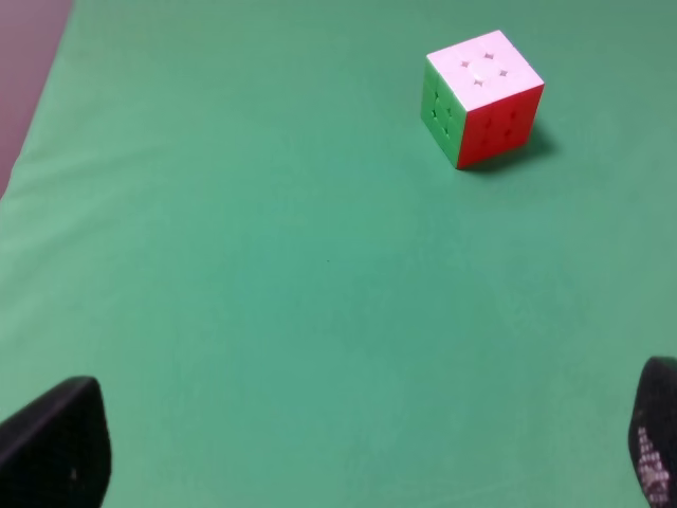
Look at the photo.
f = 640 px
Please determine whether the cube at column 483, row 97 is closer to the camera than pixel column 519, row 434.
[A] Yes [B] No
[B] No
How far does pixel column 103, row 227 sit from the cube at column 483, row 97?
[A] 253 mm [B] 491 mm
[A] 253 mm
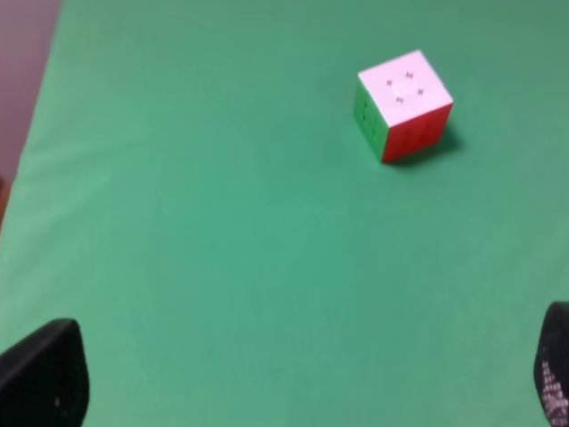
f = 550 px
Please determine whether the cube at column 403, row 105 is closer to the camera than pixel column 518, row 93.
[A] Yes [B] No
[A] Yes
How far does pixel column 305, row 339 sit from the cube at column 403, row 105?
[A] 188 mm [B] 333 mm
[A] 188 mm
